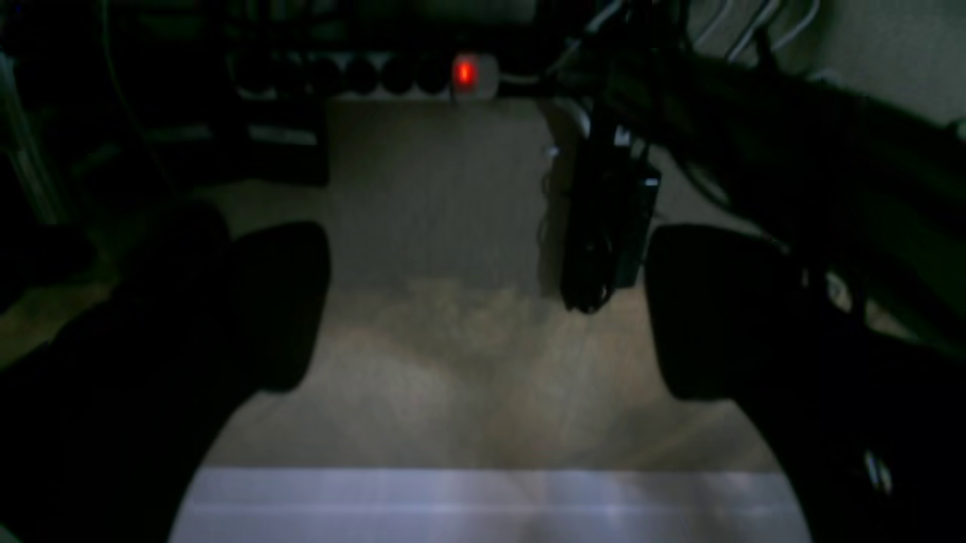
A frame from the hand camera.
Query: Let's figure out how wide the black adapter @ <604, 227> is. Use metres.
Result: 0.079 m
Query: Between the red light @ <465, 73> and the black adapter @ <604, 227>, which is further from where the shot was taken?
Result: the black adapter
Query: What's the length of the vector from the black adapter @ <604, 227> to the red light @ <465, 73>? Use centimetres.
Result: 29.0 cm
